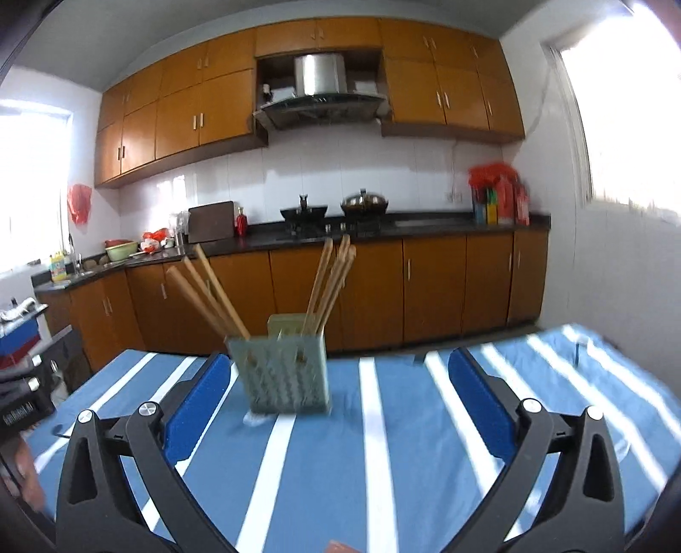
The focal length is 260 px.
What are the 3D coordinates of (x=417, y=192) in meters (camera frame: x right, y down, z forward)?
(0.610, -0.660, 1.947)

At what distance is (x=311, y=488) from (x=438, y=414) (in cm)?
21.5

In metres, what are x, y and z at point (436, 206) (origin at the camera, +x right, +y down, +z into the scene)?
(0.777, -0.560, 1.974)

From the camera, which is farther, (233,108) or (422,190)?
(422,190)

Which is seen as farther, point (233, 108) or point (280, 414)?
point (233, 108)

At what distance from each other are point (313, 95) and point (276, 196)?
2.757 ft

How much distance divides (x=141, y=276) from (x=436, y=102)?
7.782 ft

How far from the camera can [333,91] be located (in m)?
1.458

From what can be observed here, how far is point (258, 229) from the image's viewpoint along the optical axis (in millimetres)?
1948

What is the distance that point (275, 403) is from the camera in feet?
1.169

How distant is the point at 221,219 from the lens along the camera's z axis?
189.1cm

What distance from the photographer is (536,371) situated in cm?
37.6

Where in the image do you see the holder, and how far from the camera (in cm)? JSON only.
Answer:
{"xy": [285, 370], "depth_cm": 34.0}

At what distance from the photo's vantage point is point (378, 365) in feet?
1.599

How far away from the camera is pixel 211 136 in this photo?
144.3 centimetres

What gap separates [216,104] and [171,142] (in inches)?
17.07

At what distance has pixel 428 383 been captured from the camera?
1.368 ft

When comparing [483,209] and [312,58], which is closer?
[312,58]
